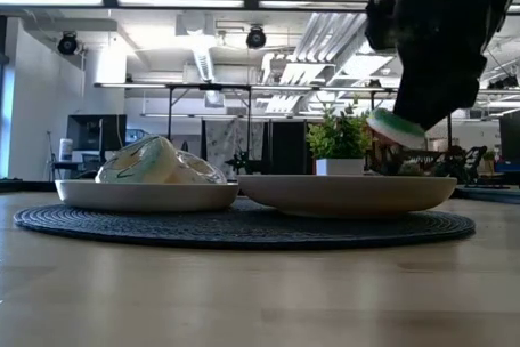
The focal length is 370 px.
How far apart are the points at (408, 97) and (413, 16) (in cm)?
7.3
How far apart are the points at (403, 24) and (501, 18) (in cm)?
9.7
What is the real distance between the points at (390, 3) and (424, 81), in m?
0.08
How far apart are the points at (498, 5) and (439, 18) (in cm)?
9.7
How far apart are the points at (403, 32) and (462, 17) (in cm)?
10.6
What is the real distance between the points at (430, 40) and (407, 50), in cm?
1.9
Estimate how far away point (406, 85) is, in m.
0.32
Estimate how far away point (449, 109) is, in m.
0.36
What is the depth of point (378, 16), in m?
0.36
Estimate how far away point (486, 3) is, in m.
0.32
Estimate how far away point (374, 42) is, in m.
0.39
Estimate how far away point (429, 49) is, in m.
0.30
